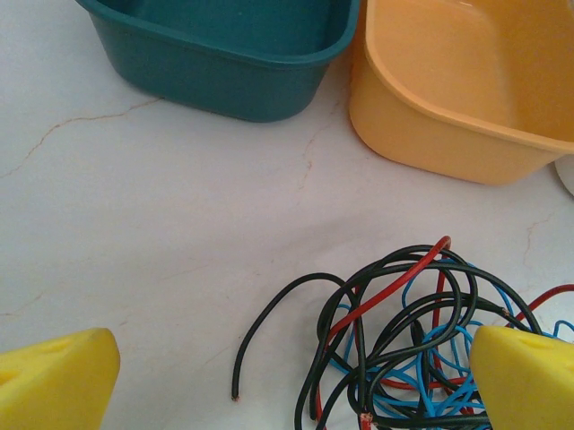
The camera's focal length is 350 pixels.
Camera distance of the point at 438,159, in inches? 9.0 inches
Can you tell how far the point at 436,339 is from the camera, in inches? 5.9 inches
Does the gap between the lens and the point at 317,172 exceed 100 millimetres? Yep
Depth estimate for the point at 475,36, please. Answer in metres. 0.333 metres
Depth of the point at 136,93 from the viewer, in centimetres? 23.3 centimetres
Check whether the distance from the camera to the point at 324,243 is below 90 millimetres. Nope
